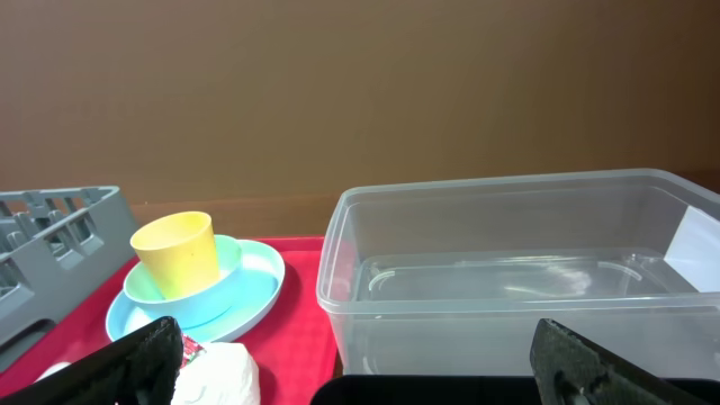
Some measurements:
Q: How far from the yellow cup at column 174, row 250 is the spot at pixel column 496, row 230?
A: about 12.8 in
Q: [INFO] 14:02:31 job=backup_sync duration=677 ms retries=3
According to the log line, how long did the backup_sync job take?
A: The backup_sync job took 677 ms.
Q: Straight-line distance, the spot at pixel column 442, row 32 to the spot at pixel column 73, row 262?
A: about 21.6 in
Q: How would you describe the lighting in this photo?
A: Dim background, brighter foreground
Q: Between the spot at pixel column 192, row 182 and the yellow cup at column 174, row 250, which is further from where the shot was taken?
A: the spot at pixel column 192, row 182
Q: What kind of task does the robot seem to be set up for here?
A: Handling or tidying dishes
Q: From the camera's viewpoint, is the spot at pixel column 73, row 262 closer in than the spot at pixel column 359, row 113? (yes/no)
A: yes
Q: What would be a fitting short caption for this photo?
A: Gripper facing tableware and a clear bin
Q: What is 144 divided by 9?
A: 144 divided by 9 is 16.
